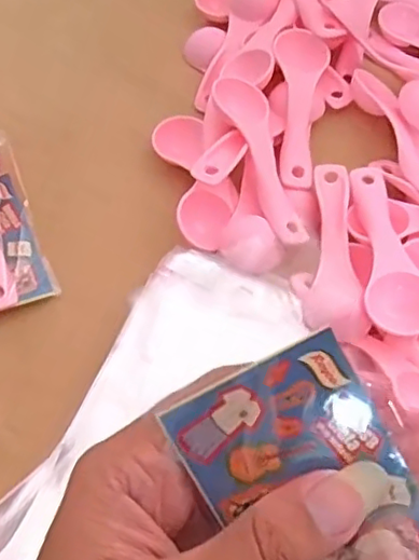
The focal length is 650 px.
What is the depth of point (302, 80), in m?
0.388
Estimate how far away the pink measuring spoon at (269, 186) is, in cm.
37.0
